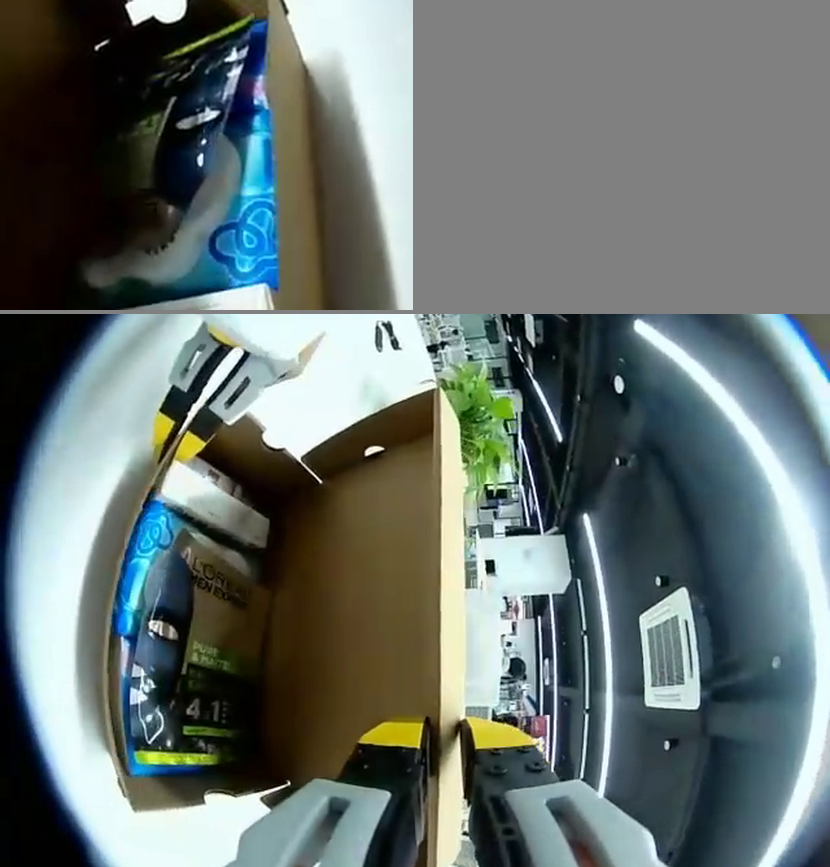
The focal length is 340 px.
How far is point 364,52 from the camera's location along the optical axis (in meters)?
0.240

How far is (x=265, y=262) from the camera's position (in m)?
0.132

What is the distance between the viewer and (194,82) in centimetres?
21.7

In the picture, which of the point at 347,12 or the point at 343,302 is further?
the point at 347,12

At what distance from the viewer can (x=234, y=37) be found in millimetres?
229

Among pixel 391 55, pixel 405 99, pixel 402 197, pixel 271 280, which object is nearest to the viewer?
pixel 271 280

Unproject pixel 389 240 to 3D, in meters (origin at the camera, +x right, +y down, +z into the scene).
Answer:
(0.091, 0.041, 0.146)

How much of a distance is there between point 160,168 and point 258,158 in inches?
2.19

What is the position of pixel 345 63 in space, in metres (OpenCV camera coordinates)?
(0.102, -0.075, 0.242)

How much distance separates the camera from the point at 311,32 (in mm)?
289

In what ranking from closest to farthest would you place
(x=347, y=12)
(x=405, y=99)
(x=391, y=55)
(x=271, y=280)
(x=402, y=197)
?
(x=271, y=280)
(x=402, y=197)
(x=405, y=99)
(x=391, y=55)
(x=347, y=12)

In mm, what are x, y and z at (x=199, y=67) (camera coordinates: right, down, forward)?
(-7, -59, 226)

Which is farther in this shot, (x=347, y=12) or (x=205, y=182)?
(x=347, y=12)

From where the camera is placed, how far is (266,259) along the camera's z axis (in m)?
0.133

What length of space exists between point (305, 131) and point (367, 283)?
8.9cm

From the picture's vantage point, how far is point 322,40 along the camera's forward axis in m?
0.274

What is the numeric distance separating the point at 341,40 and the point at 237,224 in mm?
199

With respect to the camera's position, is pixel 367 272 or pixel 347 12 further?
pixel 347 12

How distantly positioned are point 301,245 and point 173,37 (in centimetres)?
19.9

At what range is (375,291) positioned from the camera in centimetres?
13.5

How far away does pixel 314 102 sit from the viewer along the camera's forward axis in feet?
0.756

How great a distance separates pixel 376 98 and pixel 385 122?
0.077ft

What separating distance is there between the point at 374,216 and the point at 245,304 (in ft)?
0.291
